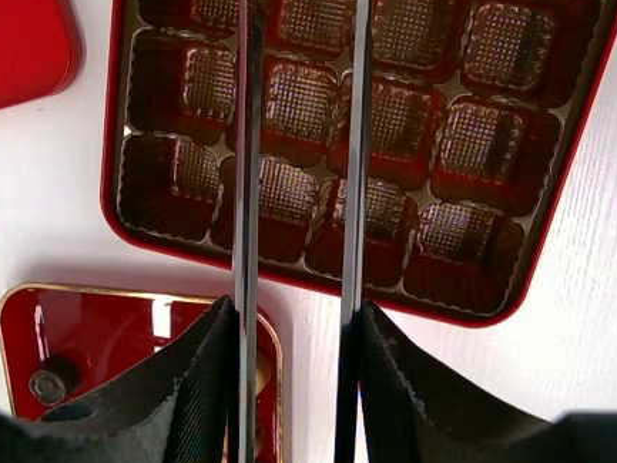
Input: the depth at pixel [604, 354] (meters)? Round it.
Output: 0.28 meters
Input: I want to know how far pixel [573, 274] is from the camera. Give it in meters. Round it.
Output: 0.27 meters
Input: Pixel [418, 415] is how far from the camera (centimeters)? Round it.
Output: 7 centimeters
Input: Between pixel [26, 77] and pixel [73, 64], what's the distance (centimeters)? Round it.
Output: 3 centimeters
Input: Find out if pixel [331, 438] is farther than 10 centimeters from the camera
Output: yes
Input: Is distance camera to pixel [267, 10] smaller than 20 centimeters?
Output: no
